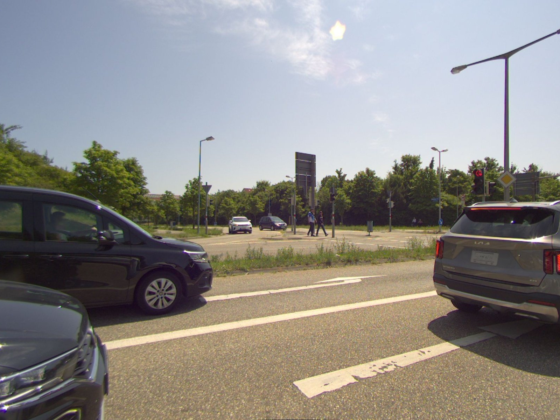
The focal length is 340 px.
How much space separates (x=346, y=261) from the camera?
10.1m

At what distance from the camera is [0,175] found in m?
21.9

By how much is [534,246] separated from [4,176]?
88.2 feet

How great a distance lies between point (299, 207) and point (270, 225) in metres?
27.3

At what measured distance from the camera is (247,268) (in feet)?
28.3

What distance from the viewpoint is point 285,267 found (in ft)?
30.1

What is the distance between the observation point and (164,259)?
5316 mm

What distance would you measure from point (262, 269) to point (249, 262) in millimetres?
432

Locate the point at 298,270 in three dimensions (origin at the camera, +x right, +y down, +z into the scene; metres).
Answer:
(0.49, 1.49, 8.82)

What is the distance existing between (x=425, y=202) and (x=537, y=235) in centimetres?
5651

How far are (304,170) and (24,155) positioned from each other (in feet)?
78.8

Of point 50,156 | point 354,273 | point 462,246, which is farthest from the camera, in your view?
point 50,156

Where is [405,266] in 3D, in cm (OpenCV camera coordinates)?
(358, 154, 962)

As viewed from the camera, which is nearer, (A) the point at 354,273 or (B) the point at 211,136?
(A) the point at 354,273

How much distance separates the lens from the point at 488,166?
6309 centimetres

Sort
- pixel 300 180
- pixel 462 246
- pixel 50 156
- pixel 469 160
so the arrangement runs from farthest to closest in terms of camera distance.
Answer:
pixel 469 160 > pixel 50 156 > pixel 300 180 > pixel 462 246

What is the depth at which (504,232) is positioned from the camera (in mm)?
4129

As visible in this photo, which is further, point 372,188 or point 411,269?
point 372,188

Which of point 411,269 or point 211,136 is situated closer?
point 411,269

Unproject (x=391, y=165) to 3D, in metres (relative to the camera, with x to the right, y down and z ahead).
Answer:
(22.00, -8.49, 66.99)

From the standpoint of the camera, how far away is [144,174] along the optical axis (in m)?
39.1

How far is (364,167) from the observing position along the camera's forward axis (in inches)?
2436

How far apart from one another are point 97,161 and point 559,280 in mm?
30185
